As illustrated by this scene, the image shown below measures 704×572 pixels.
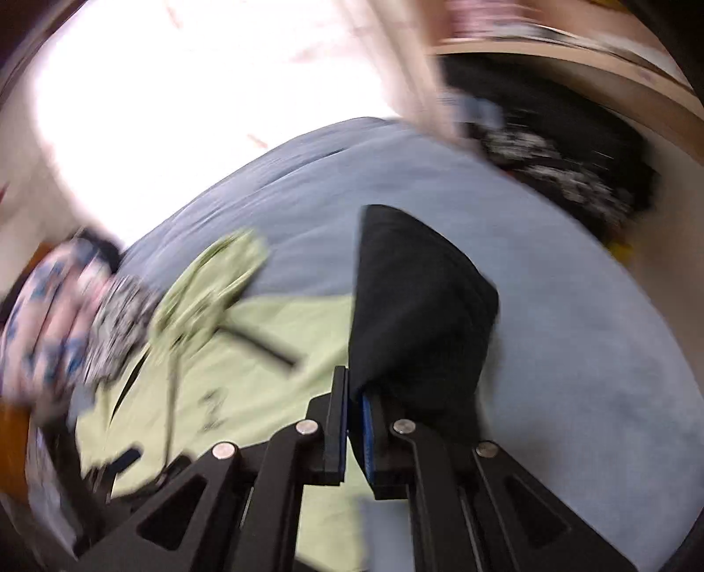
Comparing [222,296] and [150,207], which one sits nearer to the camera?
[222,296]

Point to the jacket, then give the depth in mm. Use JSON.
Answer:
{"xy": [246, 379], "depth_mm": 335}

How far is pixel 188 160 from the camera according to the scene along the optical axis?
948mm

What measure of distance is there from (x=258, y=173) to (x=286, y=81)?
1.566ft

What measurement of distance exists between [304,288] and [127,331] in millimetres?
472

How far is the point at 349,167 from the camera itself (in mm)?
605

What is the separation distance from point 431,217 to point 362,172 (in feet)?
0.841

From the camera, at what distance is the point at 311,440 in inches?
2.81

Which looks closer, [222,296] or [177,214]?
[222,296]

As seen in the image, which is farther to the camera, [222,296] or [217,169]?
[217,169]

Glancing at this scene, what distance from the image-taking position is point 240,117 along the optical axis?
89.0 centimetres

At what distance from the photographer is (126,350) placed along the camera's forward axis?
0.452m

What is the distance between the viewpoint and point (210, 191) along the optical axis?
99.2 centimetres

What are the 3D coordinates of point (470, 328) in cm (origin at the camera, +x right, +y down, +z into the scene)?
(6.8, 1.5, 14.6)

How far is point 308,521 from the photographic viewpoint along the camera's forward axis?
0.192 metres

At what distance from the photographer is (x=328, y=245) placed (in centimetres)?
44.8

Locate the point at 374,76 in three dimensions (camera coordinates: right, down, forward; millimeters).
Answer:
(90, -961, 842)

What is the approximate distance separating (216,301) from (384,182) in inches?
15.64
